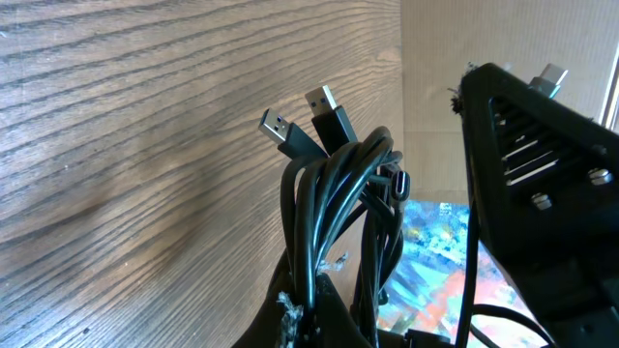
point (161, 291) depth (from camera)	17.8 cm
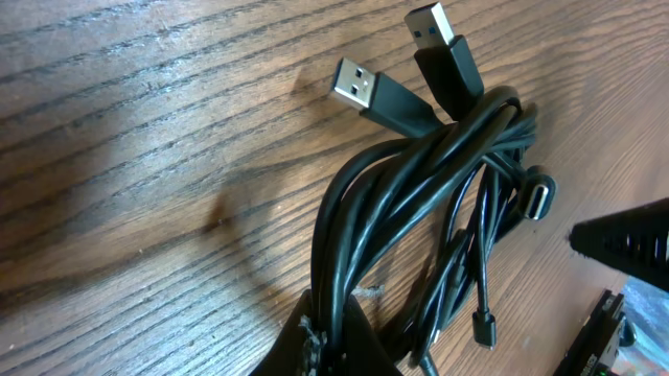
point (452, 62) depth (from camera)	10.8 cm
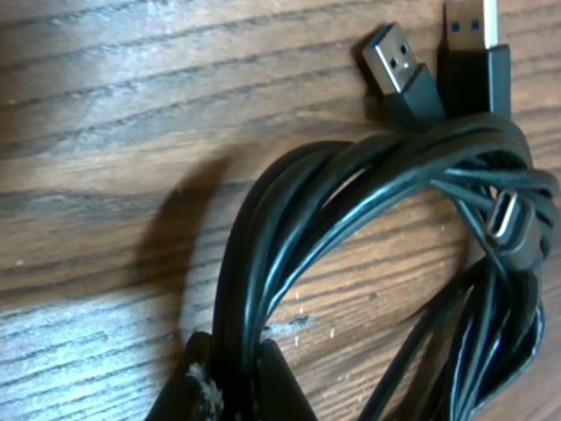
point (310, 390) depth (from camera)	14.8 cm
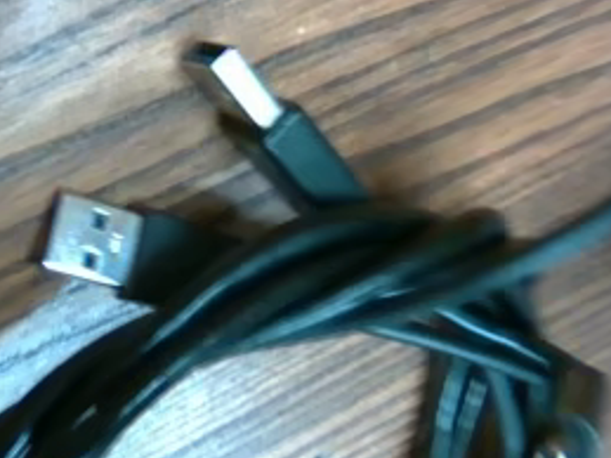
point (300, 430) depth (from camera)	15.5 cm
